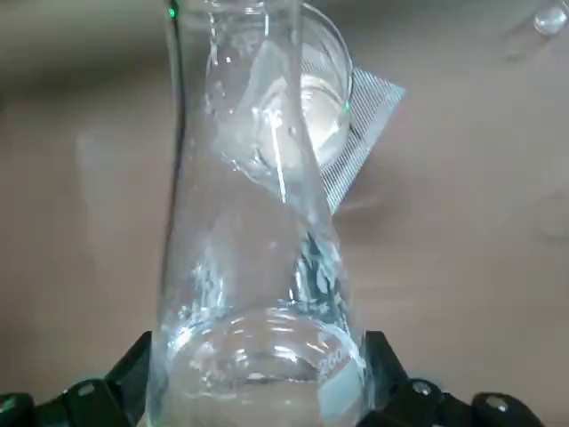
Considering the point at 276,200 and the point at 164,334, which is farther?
the point at 276,200

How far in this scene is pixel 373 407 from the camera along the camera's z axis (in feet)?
0.42

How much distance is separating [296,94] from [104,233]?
32.8cm

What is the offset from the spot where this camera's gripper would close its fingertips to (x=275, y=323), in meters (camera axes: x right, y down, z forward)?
(0.003, -0.002, 0.010)

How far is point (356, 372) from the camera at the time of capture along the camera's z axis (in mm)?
149

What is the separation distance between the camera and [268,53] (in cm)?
33.1

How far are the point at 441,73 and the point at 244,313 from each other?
374mm

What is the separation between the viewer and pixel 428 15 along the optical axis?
40.2 centimetres

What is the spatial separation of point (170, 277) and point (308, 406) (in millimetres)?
250

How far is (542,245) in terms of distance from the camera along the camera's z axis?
0.39 metres

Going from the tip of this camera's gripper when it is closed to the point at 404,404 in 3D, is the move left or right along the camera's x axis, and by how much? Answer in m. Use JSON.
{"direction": "right", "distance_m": 0.040}

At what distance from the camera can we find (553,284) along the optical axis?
0.39 metres

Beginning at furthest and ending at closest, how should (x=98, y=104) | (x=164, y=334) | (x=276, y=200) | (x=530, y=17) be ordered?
1. (x=98, y=104)
2. (x=530, y=17)
3. (x=276, y=200)
4. (x=164, y=334)

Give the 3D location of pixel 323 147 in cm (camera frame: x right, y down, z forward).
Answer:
(4.4, -8.0, 40.6)

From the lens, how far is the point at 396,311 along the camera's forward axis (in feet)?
1.37

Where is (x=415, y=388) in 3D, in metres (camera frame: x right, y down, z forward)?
(0.036, 0.048, 0.095)

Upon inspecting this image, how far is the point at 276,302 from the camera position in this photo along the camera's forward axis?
0.744 ft

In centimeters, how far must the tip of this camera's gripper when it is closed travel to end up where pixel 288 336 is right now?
1.0

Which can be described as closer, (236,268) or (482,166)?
(236,268)

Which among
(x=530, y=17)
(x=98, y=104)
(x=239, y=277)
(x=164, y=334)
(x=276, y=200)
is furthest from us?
(x=98, y=104)

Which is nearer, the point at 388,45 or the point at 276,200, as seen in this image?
the point at 276,200

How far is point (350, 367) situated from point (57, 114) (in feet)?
1.76

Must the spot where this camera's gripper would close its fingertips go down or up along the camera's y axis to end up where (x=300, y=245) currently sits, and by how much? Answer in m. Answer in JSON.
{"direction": "up", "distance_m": 0.030}

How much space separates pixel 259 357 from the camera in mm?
149

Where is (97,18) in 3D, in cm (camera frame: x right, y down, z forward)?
(-26.3, -27.5, 47.7)

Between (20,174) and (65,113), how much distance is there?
11.6 cm

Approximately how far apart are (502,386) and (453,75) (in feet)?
1.21
